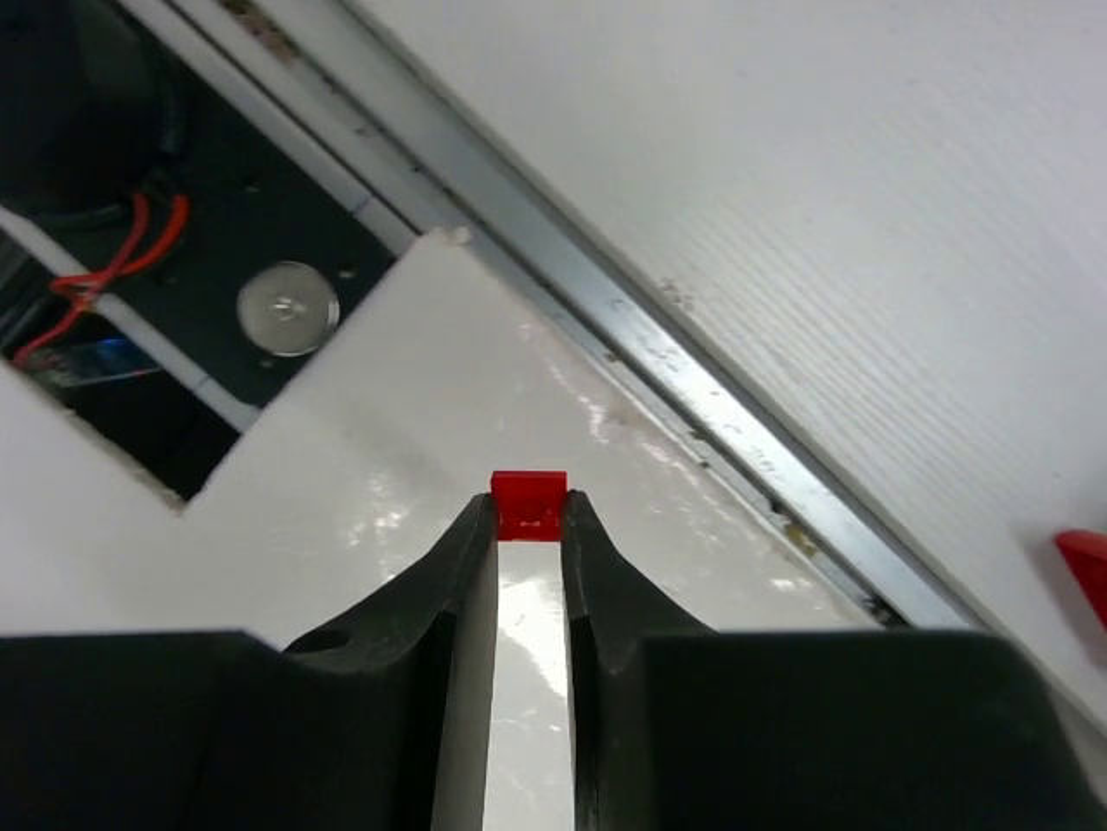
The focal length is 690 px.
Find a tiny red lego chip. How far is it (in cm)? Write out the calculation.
Location: (528, 497)
Endpoints: (529, 471), (529, 541)
Size in the image = 541 - 471 = 70 px
Physical size ≈ 1.5 cm
Distance from the camera = focal length * physical size / size in the image = 690 * 1.5 / 70 = 14.8 cm
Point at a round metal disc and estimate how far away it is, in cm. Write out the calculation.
Location: (286, 303)
Endpoints: (245, 332), (331, 288)
Size in the image = sqrt((331 - 245)^2 + (332 - 288)^2) = 97 px
Physical size ≈ 3.2 cm
Distance from the camera = focal length * physical size / size in the image = 690 * 3.2 / 97 = 22.8 cm
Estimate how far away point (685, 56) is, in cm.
22.7
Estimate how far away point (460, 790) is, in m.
0.080
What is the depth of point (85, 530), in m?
0.230
